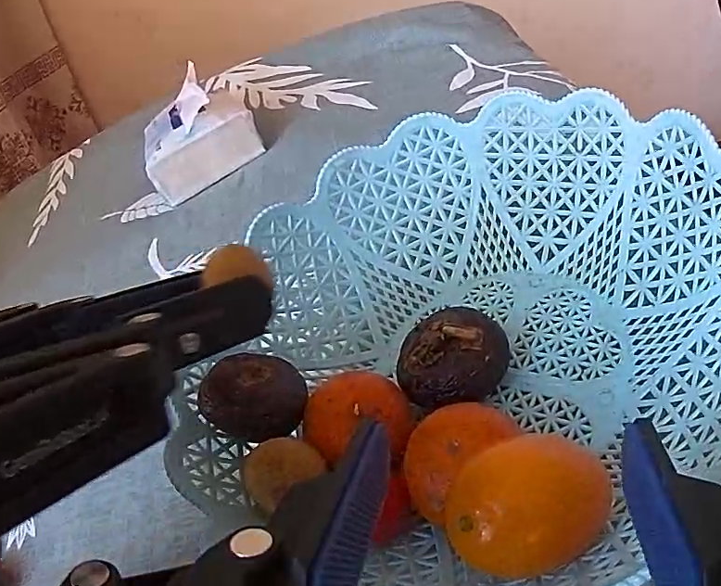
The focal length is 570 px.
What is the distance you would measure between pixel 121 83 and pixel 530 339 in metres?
1.259

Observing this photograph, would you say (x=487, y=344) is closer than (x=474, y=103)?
Yes

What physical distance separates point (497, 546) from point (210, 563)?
0.226 feet

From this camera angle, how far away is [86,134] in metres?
1.168

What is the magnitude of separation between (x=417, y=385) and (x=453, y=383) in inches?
0.50

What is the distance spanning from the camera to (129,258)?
0.414m

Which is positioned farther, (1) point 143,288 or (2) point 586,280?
(2) point 586,280

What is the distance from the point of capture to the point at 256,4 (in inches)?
43.14

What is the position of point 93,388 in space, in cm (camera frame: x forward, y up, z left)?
(9.4, -1.7, 4.9)

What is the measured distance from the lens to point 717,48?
3.728ft

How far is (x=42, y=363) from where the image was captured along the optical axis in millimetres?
109

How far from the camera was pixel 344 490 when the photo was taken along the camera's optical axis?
0.317 feet

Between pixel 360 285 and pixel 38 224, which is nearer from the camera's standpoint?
pixel 360 285

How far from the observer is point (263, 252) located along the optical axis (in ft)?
0.812

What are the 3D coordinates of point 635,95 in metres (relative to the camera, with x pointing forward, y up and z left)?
(1.227, 0.495, -0.656)

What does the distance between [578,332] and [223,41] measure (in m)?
1.160

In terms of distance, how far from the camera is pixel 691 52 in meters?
1.148

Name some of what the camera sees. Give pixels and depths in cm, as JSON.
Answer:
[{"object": "tan round fruit", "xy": [234, 266], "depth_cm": 17.4}, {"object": "light blue lattice basket", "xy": [553, 184], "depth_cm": 23.0}, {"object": "tissue pack", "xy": [199, 141], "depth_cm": 42.8}, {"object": "oval orange fruit", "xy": [528, 503], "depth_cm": 11.6}]
